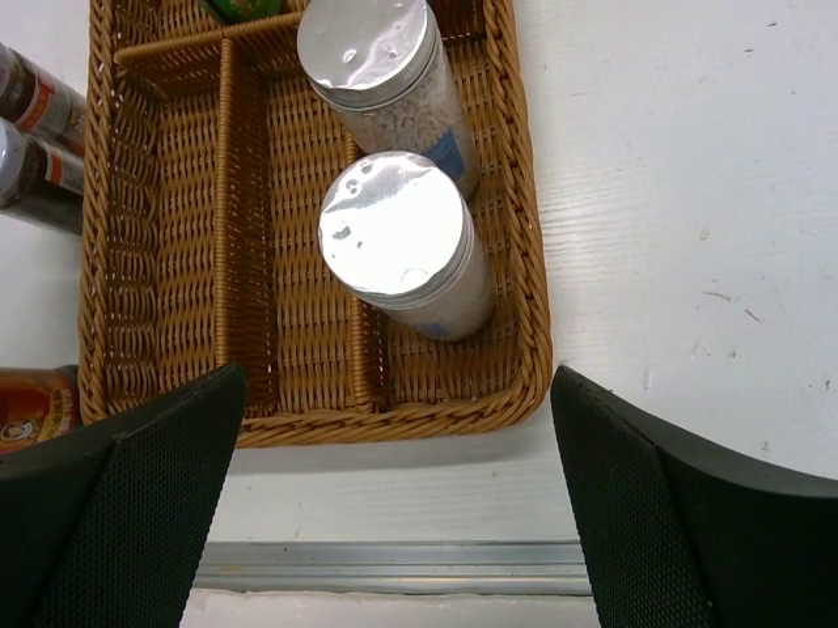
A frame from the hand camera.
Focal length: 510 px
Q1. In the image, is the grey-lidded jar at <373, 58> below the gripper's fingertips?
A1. Nope.

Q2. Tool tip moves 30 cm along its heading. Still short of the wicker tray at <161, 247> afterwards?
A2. Nope

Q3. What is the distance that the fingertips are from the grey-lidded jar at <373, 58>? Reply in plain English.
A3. It's 13.3 cm.

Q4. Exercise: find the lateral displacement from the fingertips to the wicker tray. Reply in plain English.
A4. Best guess: 19.1 cm left.

